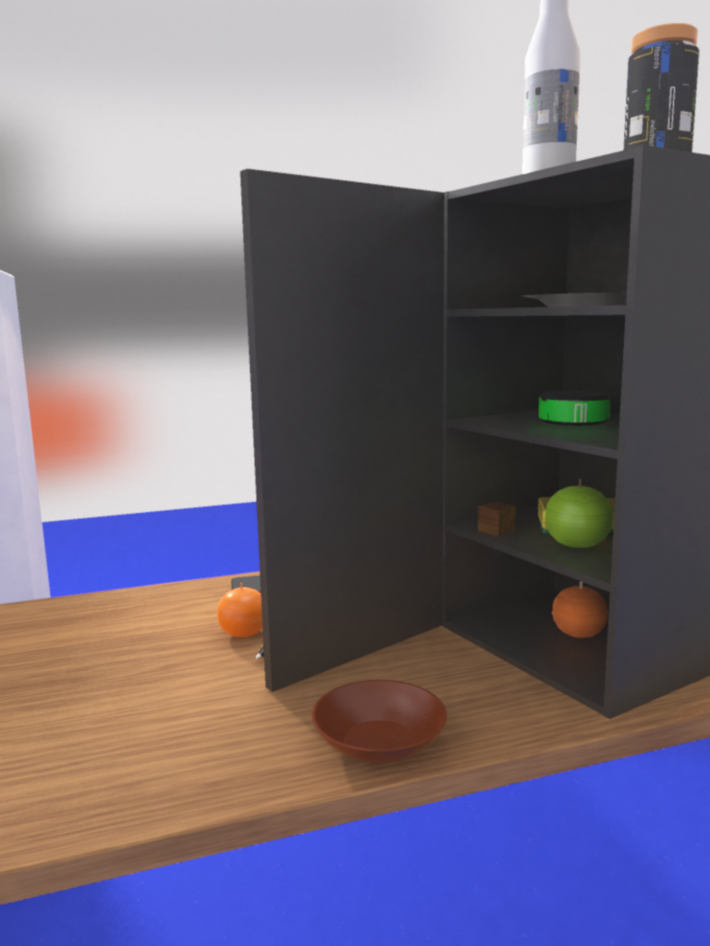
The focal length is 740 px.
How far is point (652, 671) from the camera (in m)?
0.81
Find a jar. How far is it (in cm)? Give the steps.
Location: (662, 88)
Edge pixels: (627, 85), (696, 89)
Size in pixels = √((696 − 627)² + (89 − 85)²) = 69 px
True size ≈ 6.6 cm
Distance from the camera = focal length × true size / size in pixels = 740 × 6.6 / 69 = 70.8 cm
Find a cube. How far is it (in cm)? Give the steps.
Location: (496, 518)
Edge pixels: (477, 518), (514, 519)
Size in pixels = √((514 − 477)² + (519 − 518)²) = 37 px
True size ≈ 4.7 cm
Distance from the camera = focal length × true size / size in pixels = 740 × 4.7 / 37 = 94.0 cm
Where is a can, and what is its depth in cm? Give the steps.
Location: (574, 407)
Edge pixels: (539, 407), (609, 407)
Size in pixels = 609 − 539 = 70 px
True size ≈ 8.3 cm
Distance from the camera = focal length × true size / size in pixels = 740 × 8.3 / 70 = 87.7 cm
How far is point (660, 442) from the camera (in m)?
0.75
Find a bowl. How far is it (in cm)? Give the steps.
Location: (379, 720)
Edge pixels: (312, 721), (446, 721)
Size in pixels = 446 − 312 = 134 px
True size ≈ 13.3 cm
Distance from the camera = focal length × true size / size in pixels = 740 × 13.3 / 134 = 73.4 cm
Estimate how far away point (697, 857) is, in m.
1.87
